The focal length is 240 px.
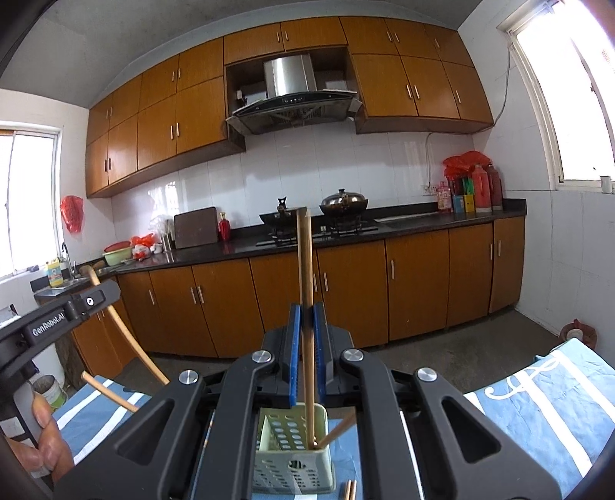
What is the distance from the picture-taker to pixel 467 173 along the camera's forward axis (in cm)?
139.4

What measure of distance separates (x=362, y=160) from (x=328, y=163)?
0.253 metres

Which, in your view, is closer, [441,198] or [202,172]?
[441,198]

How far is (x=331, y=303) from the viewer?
4.217ft

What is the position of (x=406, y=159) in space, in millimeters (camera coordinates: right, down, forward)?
(770, -698, 1633)

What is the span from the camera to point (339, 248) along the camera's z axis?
122.7 centimetres

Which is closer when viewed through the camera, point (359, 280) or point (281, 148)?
point (359, 280)

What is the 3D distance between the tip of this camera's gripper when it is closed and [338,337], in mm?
38

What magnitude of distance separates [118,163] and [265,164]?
1.257 m

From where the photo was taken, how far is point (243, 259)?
4.125ft

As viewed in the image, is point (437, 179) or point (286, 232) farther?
point (437, 179)

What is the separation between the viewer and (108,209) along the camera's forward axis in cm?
177.9

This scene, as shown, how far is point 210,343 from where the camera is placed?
1379mm

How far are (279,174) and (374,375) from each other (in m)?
1.760

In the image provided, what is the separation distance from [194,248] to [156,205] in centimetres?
65.4

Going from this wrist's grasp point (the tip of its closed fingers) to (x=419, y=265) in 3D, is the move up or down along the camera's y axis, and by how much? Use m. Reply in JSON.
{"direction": "down", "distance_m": 0.052}

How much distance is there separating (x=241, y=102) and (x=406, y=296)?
1808mm

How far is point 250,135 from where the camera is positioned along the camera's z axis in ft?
5.442

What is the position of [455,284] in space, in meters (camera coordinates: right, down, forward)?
(0.903, 0.211, 1.234)

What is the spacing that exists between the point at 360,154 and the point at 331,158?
22.0 cm

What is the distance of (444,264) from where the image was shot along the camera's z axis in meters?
1.215

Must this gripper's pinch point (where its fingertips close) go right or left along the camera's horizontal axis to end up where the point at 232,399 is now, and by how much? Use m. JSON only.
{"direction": "left", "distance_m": 0.023}

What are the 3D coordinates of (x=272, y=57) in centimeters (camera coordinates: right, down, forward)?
(-24.3, -133.9, 123.5)

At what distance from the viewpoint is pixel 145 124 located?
4.314 ft

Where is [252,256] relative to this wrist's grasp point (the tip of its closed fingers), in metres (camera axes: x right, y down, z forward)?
(-0.293, -0.001, 1.123)
